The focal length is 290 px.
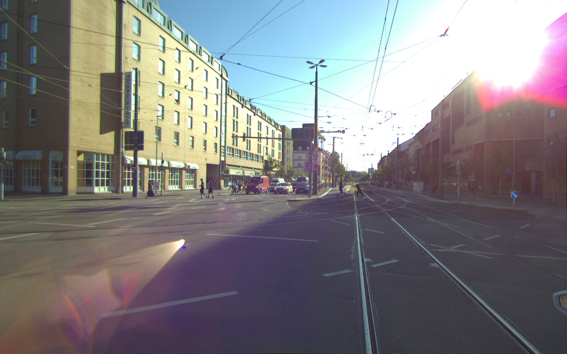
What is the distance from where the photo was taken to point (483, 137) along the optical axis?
47.3 metres

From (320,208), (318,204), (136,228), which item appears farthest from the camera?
(318,204)

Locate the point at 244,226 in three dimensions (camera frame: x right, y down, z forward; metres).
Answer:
(-1.29, 1.44, 9.17)

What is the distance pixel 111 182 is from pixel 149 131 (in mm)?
7888

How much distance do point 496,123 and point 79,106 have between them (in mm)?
55887

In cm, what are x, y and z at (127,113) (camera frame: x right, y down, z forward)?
(-1659, -666, 3049)

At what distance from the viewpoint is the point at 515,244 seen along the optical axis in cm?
707

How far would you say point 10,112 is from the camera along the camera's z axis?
27.7 metres

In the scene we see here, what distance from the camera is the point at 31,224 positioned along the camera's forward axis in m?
9.00

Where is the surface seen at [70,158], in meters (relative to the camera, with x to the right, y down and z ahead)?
(-18.80, -1.72, 25.39)

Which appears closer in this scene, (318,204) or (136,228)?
(136,228)

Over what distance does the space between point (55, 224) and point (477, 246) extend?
11.9 m

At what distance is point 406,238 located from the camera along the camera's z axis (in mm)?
7791

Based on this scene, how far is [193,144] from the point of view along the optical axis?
44.6m

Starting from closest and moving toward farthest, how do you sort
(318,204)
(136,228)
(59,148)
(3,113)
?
(136,228)
(318,204)
(59,148)
(3,113)

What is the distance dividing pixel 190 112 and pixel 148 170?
12.1 meters

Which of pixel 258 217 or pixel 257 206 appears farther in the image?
pixel 257 206

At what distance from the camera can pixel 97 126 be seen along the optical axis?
92.1ft

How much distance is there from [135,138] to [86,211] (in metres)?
16.6

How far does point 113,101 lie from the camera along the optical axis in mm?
29838

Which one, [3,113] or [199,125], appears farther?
[199,125]

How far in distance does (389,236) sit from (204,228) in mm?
5365

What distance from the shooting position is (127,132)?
2786 cm
